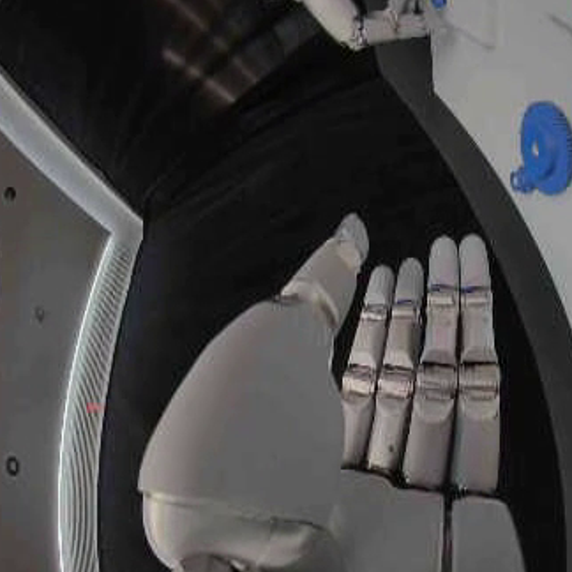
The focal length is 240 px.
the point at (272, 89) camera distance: 1.40 meters
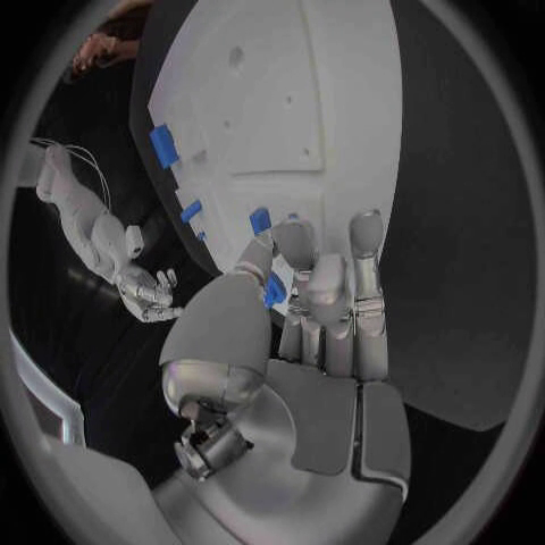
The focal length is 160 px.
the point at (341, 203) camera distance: 0.11 meters
